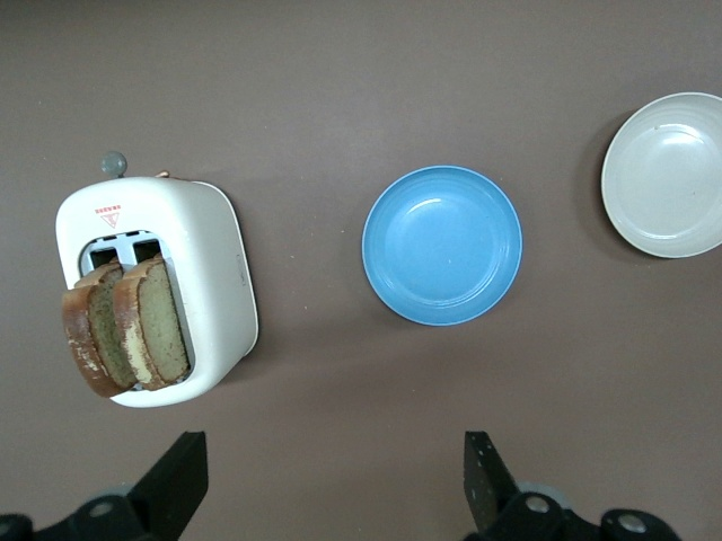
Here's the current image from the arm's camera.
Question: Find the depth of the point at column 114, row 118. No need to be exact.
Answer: 0.54 metres.

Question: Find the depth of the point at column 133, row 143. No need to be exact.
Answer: 0.55 metres.

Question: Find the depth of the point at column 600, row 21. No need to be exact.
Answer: 0.53 metres.

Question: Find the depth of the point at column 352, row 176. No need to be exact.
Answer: 0.55 metres.

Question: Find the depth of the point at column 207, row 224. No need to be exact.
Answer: 0.45 metres.

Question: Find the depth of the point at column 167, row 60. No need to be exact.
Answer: 0.53 metres.

